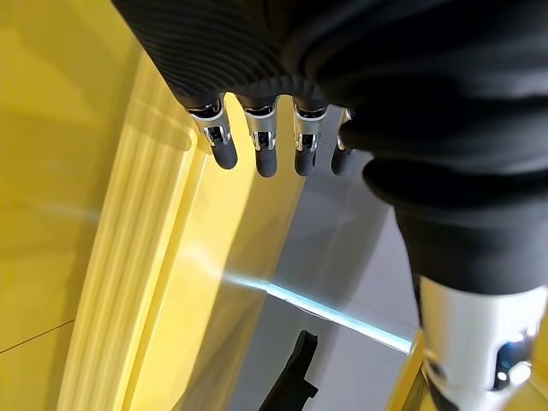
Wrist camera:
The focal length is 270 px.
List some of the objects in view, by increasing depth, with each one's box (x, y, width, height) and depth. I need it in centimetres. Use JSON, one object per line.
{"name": "black plastic part", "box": [211, 139, 26, 31], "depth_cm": 14.9}
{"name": "black plastic part", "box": [331, 145, 22, 31], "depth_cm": 16.2}
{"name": "black plastic part", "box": [295, 146, 21, 30], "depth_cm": 16.7}
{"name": "black plastic part", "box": [255, 146, 22, 31], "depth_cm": 17.0}

